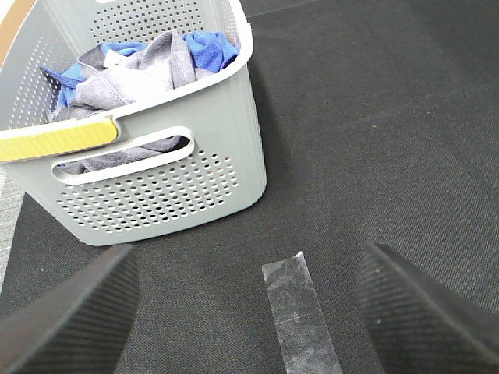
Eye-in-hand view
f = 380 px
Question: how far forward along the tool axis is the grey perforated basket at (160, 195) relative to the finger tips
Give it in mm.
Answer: 245 millimetres

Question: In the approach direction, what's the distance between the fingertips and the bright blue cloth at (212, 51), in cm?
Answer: 42.9 centimetres

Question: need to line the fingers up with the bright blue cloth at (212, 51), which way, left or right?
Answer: left

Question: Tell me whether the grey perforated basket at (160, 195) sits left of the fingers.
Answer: yes

